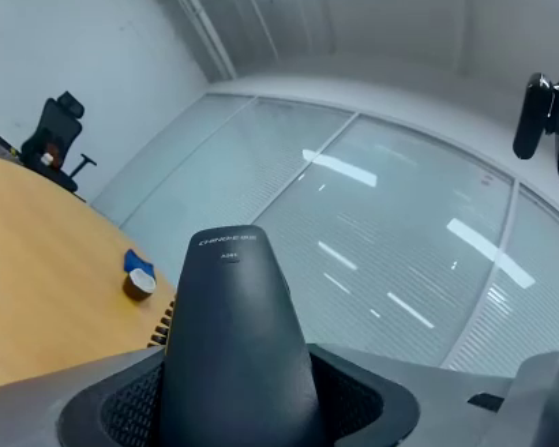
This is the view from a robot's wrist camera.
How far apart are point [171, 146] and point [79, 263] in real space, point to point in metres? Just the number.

1.92

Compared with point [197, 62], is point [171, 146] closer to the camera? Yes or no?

Yes

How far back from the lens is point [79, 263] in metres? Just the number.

0.40

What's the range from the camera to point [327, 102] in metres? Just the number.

1.56

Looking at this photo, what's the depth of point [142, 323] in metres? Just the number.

0.44

